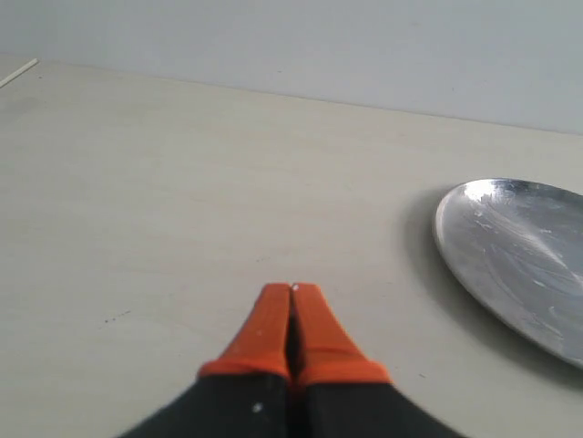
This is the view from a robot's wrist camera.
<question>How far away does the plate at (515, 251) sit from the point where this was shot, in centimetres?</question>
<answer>42.4</answer>
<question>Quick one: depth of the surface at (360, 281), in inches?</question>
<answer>14.4</answer>
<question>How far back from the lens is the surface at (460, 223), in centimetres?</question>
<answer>44.3</answer>
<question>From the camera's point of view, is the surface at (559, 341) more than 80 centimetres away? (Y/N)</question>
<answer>N</answer>
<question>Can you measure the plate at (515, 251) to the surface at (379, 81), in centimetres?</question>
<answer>31.5</answer>
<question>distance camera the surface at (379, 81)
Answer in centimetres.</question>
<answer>63.9</answer>
